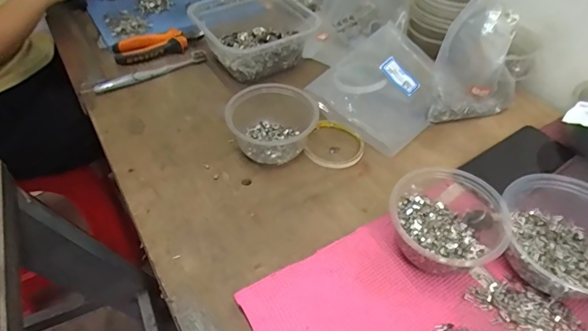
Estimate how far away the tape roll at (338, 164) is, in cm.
57.2
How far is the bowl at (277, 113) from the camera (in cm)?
55.9
